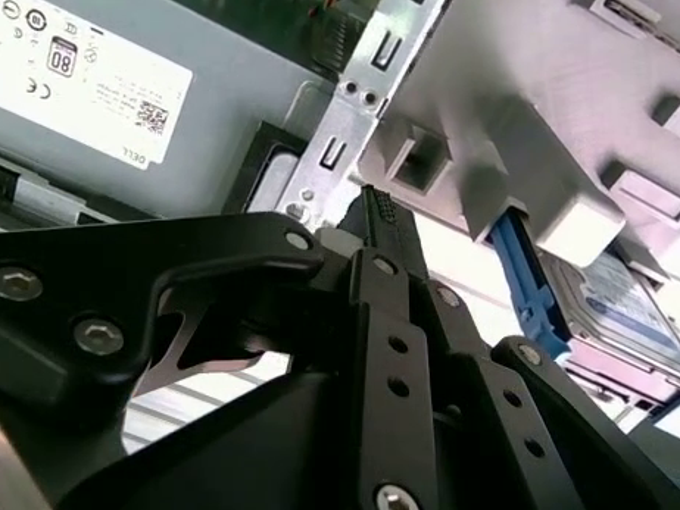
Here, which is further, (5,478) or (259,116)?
(259,116)

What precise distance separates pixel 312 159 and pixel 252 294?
99mm

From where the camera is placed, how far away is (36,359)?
0.068 m

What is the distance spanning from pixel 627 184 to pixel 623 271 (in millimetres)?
57

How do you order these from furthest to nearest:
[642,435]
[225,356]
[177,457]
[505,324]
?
[642,435]
[505,324]
[225,356]
[177,457]

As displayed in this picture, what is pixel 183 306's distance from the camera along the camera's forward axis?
0.313 ft

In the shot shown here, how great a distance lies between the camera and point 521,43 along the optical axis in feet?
1.094

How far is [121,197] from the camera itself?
0.726 feet

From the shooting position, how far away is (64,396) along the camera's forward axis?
0.069 meters

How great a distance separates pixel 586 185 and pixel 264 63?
0.458 ft

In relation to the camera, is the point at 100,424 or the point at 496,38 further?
the point at 496,38

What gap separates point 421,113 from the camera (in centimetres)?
35.7

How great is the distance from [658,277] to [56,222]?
340mm

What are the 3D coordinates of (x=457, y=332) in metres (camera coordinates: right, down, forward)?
(0.023, 0.015, 0.113)

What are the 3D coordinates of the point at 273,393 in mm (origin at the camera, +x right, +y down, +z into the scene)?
(-10, 20, 83)

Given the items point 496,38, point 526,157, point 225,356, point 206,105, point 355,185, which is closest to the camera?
point 225,356

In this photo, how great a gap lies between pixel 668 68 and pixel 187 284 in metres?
0.342

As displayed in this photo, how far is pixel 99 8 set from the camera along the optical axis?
0.188 meters

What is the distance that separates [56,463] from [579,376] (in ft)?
0.807

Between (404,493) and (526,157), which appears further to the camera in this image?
(526,157)

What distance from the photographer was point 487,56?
1.110 ft

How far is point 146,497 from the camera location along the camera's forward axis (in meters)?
0.060

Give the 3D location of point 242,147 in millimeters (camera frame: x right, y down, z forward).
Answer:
(-35, -38, 209)
